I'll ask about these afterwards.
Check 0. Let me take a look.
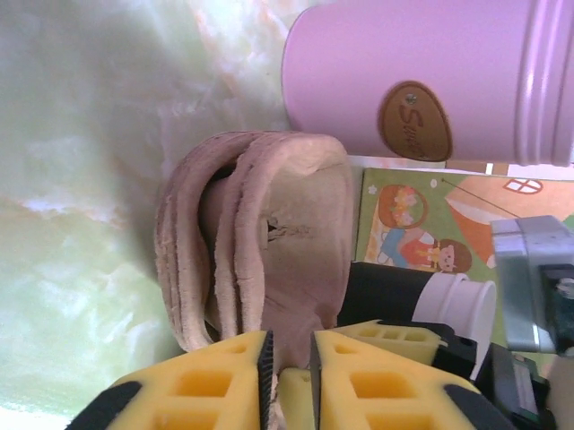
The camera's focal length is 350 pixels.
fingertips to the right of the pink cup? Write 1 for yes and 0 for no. 0
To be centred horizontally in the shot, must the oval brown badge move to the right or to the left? left
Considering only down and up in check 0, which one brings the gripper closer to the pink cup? up
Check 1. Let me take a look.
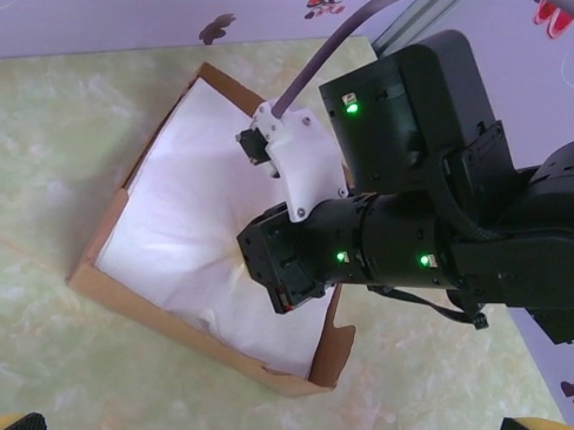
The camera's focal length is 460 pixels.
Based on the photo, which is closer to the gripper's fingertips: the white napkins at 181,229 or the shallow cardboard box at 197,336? the shallow cardboard box
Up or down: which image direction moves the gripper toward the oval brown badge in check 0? up
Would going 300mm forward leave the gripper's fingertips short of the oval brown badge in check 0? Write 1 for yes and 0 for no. 0
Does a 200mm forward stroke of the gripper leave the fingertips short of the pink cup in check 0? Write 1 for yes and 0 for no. 0
